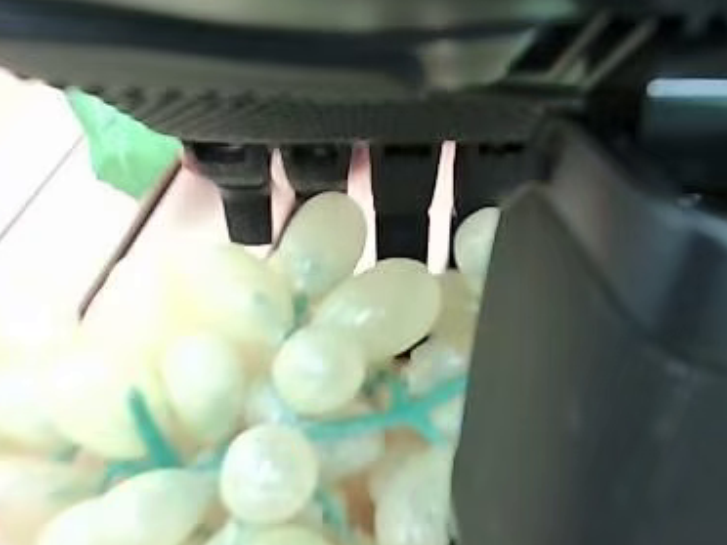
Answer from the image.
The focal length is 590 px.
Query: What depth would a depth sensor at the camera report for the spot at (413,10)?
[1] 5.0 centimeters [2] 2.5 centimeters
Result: 1
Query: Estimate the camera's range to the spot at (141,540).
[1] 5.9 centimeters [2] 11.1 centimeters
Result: 2
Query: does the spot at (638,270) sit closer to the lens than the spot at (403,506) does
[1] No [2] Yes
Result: 2
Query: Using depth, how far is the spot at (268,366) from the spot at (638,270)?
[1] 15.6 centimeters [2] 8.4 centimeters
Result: 2
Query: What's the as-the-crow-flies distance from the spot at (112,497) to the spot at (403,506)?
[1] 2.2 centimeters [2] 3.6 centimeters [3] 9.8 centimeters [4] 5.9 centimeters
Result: 4
